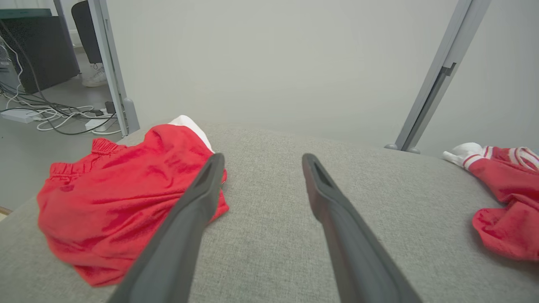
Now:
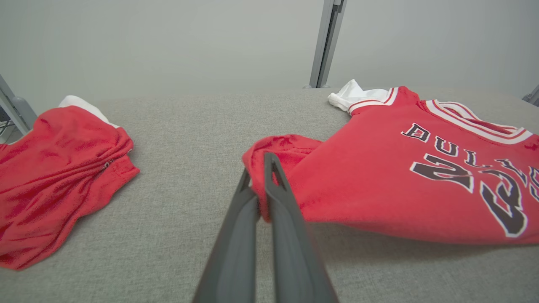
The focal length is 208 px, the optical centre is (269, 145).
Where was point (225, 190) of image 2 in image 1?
[319, 265]
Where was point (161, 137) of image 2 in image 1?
[251, 174]
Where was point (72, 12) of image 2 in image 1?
[193, 41]
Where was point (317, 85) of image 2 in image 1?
[404, 146]
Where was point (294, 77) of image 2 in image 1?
[379, 132]
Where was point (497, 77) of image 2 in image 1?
out of view
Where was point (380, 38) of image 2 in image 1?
[492, 109]
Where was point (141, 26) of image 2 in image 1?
[245, 61]
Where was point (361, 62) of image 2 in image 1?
[463, 131]
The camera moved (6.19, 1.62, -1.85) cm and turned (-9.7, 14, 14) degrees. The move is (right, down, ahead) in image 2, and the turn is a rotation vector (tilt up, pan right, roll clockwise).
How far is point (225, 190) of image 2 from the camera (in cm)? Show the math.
Match in image 1: (319, 265)
Lens distortion: small
Corrected for the turn = (319, 265) rotated by (9.7, -14, -14) degrees = (286, 211)
Disparity in x = 286 - 225 = 61 px
Pixels from centre = 286 - 269 = 17 px
Depth = (focal length * move right - pixels from centre * move ahead) / disparity = (208 * 6.19 - 17 * (-1.85)) / 61 = (1287.52 - (-31.45)) / 61 = 1318.97 / 61 = 21.6 cm
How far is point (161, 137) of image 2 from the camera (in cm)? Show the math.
Match in image 1: (251, 174)
Lens distortion: small
Corrected for the turn = (251, 174) rotated by (9.7, -14, -14) degrees = (202, 149)
Disparity in x = 202 - 161 = 41 px
Pixels from centre = 202 - 269 = -67 px
Depth = (focal length * move right - pixels from centre * move ahead) / disparity = (208 * 6.19 - (-67) * (-1.85)) / 41 = (1287.52 - 123.95) / 41 = 1163.57 / 41 = 28.4 cm
